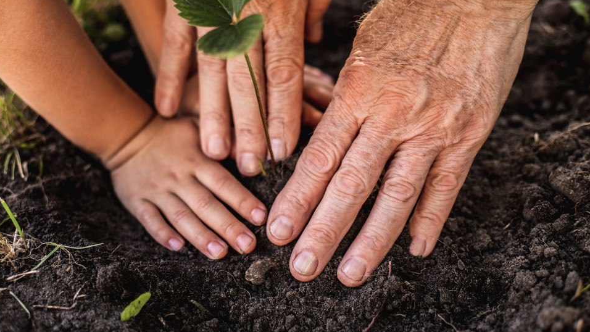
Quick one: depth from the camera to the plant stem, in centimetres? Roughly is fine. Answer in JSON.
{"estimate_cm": 30}
